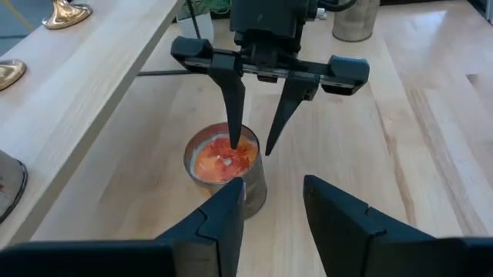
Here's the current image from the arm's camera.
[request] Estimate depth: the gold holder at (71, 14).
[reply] 13.2 inches
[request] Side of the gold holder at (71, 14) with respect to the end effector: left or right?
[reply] Left
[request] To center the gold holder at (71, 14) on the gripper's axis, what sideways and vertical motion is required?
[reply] 9.9 inches to the left; 4.1 inches up
